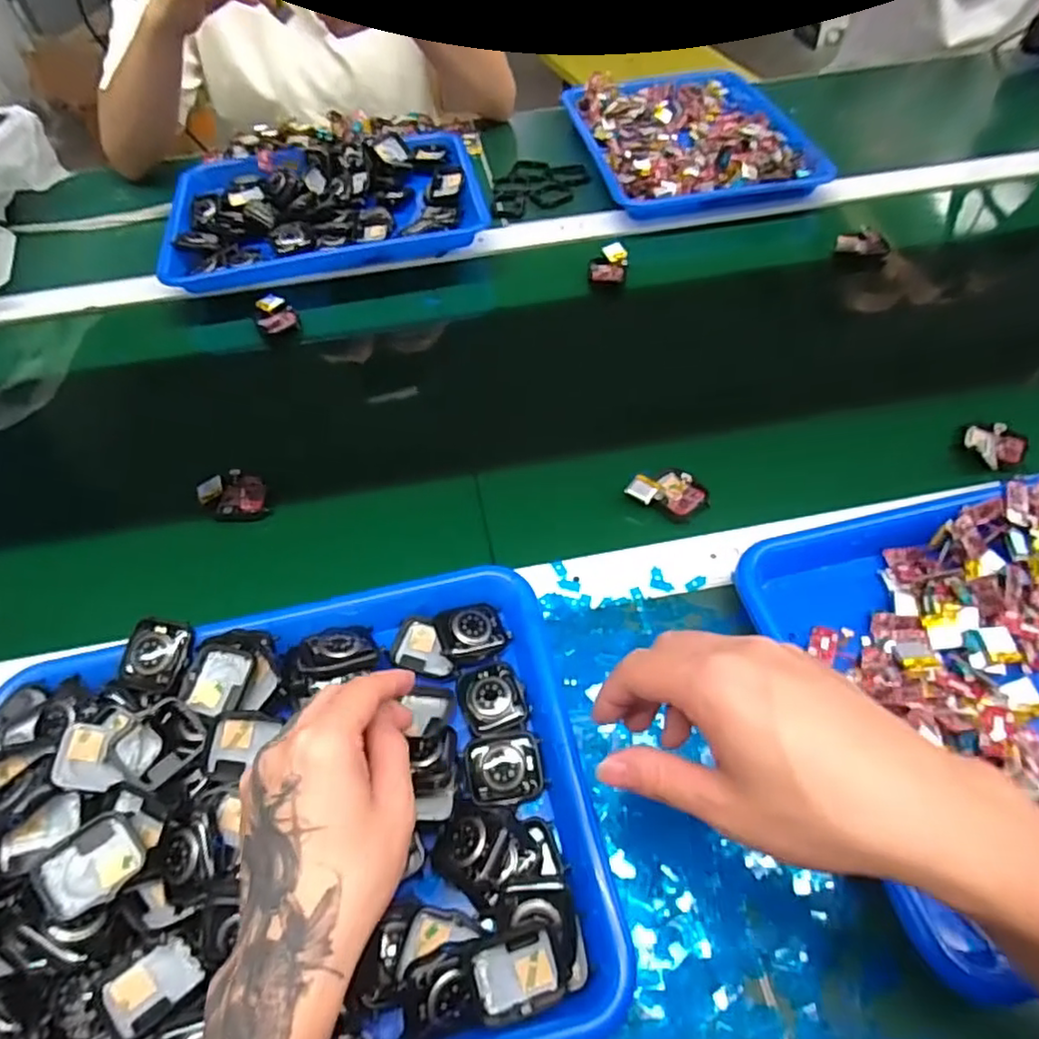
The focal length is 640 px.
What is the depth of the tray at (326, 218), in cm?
72.3
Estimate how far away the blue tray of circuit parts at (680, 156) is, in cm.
79.4
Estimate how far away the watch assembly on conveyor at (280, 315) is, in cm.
63.3
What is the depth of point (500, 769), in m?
0.358
